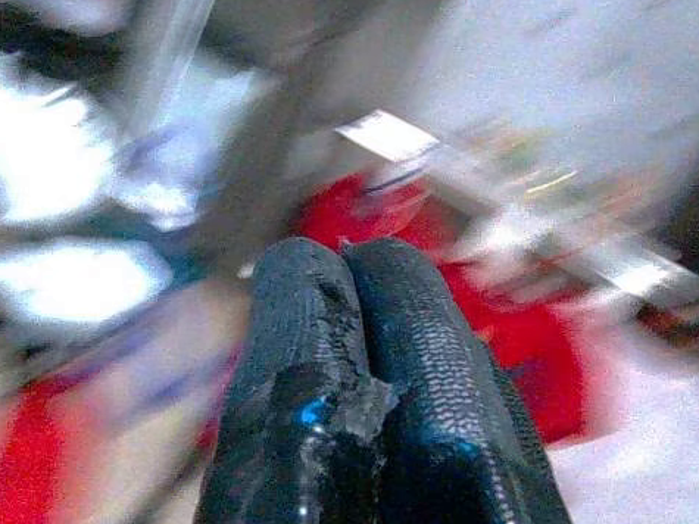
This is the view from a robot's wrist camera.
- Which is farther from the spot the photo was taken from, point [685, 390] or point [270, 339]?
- Point [685, 390] lies farther out.
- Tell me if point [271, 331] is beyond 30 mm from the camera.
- yes
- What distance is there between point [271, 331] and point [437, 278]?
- Best guess: 25 mm.
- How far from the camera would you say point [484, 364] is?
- Point [484, 364] sits about 67 mm away.
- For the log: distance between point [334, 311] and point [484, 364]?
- About 18 mm apart.
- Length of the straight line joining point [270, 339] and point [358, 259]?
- That's roughly 23 mm.
